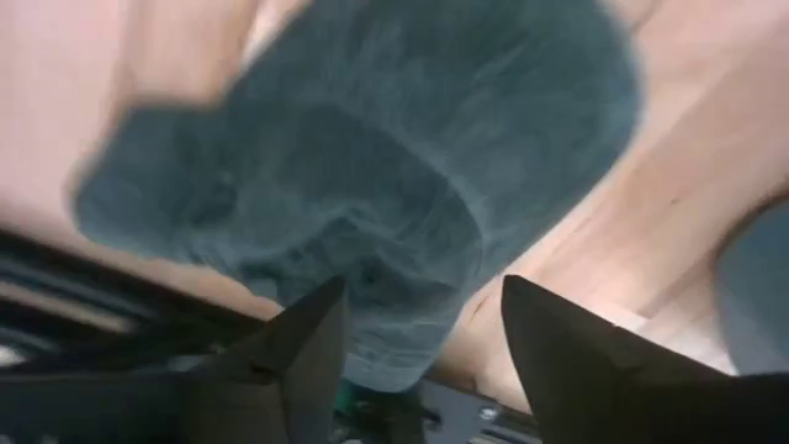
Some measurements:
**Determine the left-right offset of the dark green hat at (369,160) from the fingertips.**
Left 1.9 cm

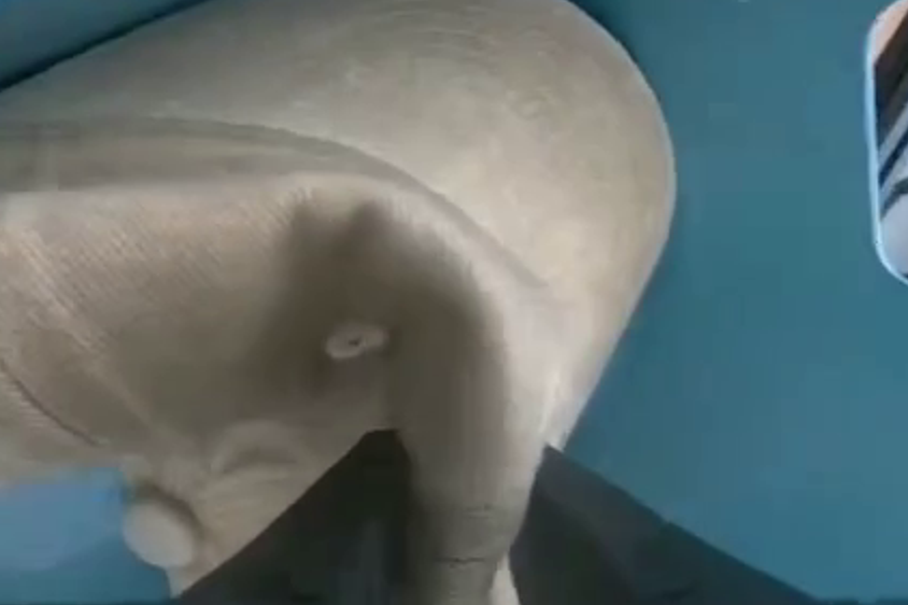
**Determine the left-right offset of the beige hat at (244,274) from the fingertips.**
Left 2.8 cm

